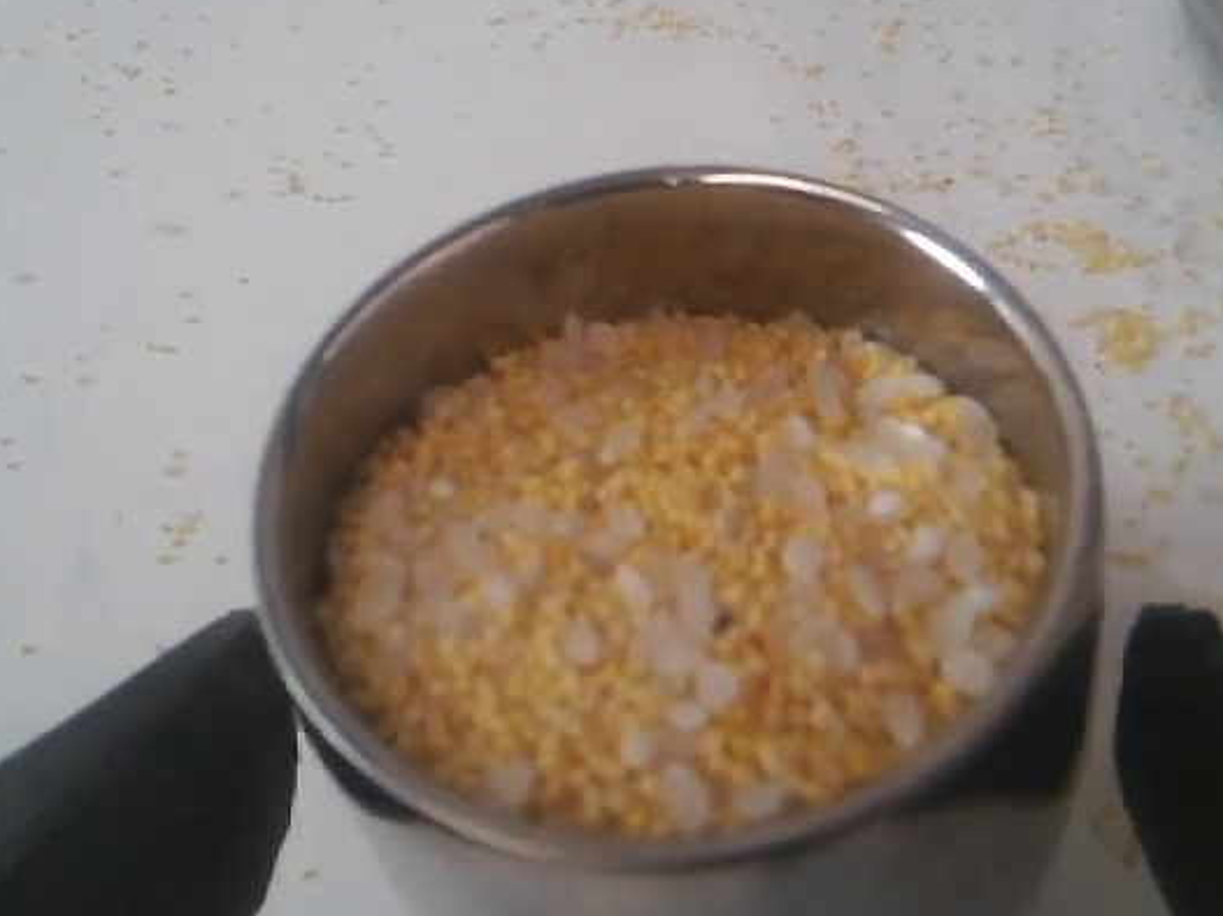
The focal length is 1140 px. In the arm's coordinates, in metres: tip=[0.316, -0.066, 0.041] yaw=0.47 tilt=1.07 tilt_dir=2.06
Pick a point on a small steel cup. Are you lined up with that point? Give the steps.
Small steel cup: at (652, 900)
Going straight down, the gripper lands at: (708, 689)
Offset right in the picture ≈ -0.003 m
Offset up in the picture ≈ -0.030 m
Picture right, in the arm's axes = (cos(yaw), sin(yaw)) = (cos(0.47), sin(0.47)) = (0.892, 0.453)
Picture up, in the arm's axes = (-sin(yaw), cos(yaw)) = (-0.453, 0.892)
Move = offset right · picture right + offset up · picture up = -0.003 · (0.892, 0.453) + (-0.030) · (-0.453, 0.892) = (0.011, -0.028) m
New position = tip + move = (0.316, -0.066) + (0.011, -0.028) = (0.327, -0.094) m
Distance to move = √(0.011² + (-0.028)²) = 0.030 m
Lined up (within 0.02 m)? 0.030 ≥ 0.02, so no
